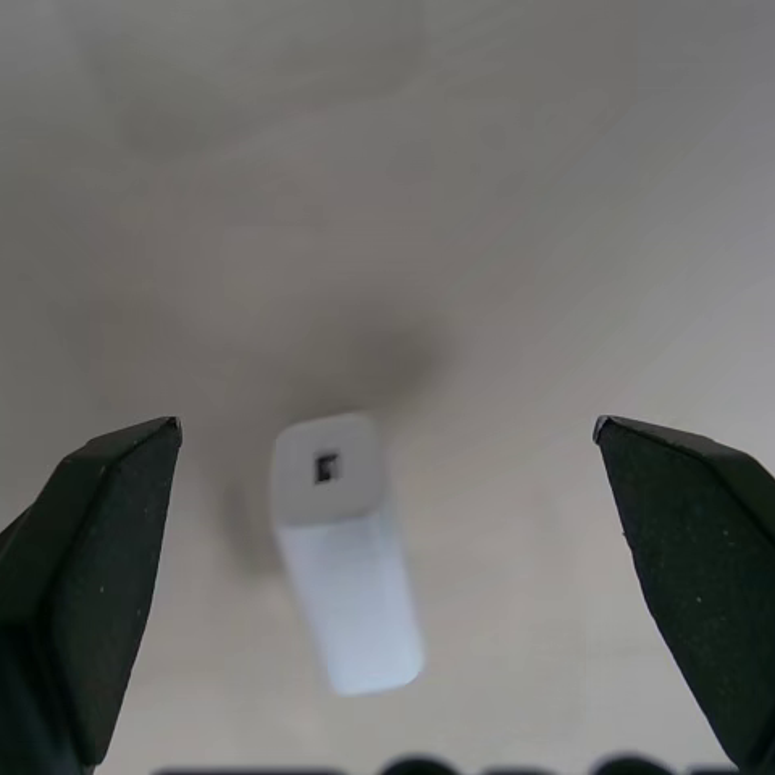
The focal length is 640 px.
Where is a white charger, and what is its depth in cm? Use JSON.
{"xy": [344, 556], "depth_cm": 11.7}
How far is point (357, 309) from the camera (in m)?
0.13
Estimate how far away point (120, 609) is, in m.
0.07
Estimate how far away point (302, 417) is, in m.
0.14
